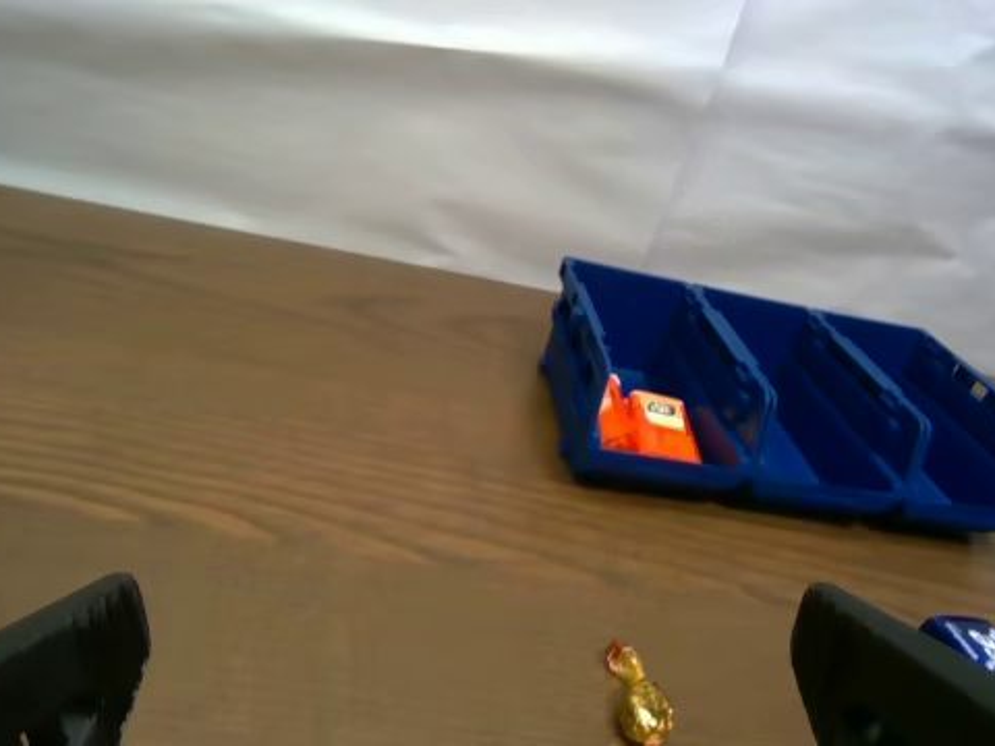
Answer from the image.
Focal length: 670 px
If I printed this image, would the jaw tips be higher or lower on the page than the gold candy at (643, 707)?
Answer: In the image, the jaw tips appear higher than the gold candy at (643, 707).
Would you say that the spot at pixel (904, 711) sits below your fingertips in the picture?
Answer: Yes.
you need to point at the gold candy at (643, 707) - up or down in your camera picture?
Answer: Down, as the camera sees it.
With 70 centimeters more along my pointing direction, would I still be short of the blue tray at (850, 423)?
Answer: no
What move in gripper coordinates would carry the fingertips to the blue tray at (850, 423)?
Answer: Move 23.6 centimeters right, 14.8 centimeters down and 31.8 centimeters forward.
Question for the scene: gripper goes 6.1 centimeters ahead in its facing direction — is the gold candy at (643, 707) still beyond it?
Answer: yes
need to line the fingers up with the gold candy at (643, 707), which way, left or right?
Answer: Hmm, right.
